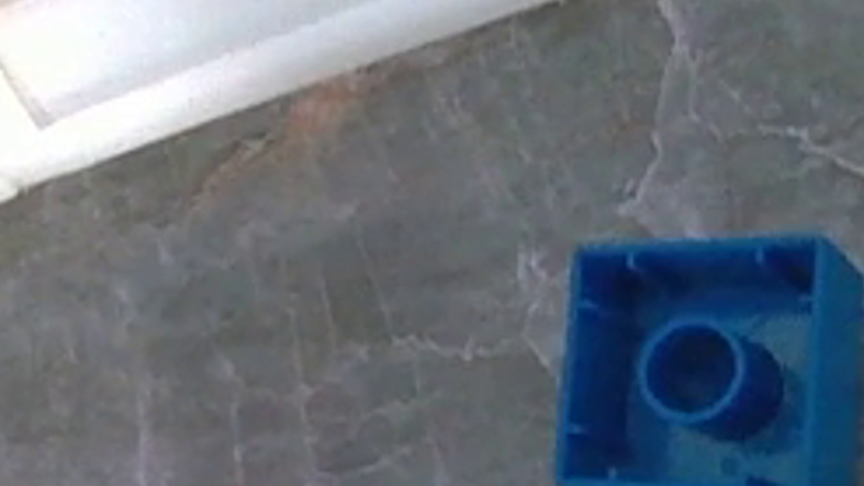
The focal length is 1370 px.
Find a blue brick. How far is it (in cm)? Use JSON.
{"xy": [715, 365], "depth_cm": 17.1}
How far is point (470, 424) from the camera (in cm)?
20.9
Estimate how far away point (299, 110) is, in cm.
23.9
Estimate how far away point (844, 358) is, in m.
0.165
